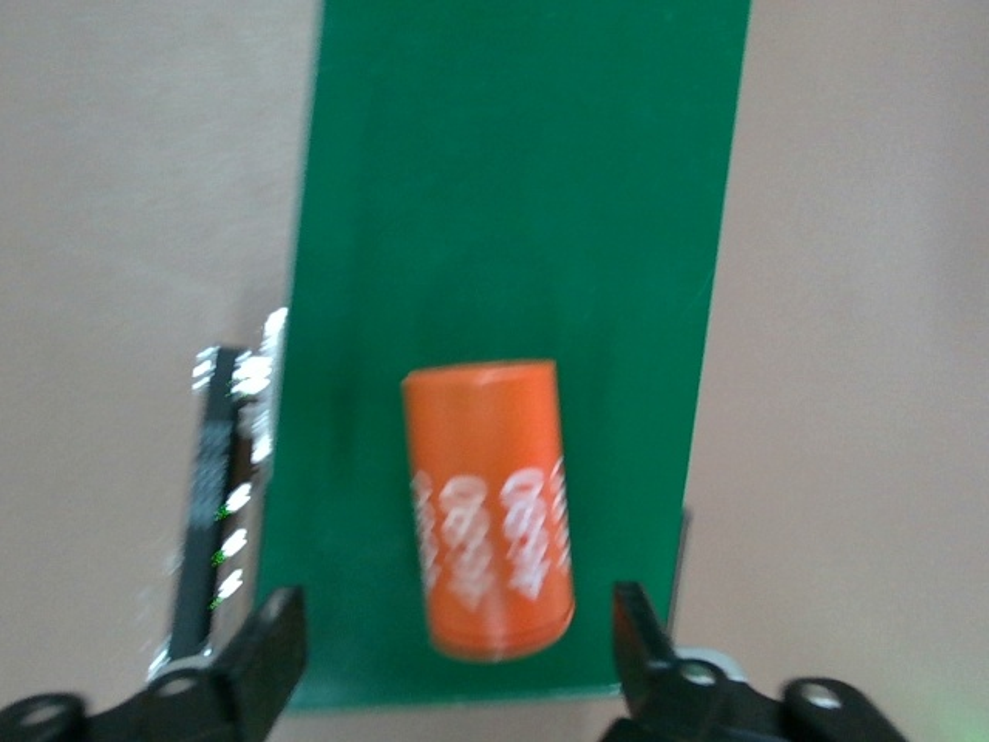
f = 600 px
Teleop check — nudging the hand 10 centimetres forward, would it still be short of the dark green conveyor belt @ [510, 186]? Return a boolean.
False

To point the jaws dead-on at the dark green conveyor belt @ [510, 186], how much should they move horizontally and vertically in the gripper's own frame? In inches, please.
Right 0.6 inches and up 4.8 inches

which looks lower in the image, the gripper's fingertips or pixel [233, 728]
Pixel [233, 728]

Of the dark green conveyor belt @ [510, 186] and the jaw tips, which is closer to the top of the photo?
The dark green conveyor belt @ [510, 186]

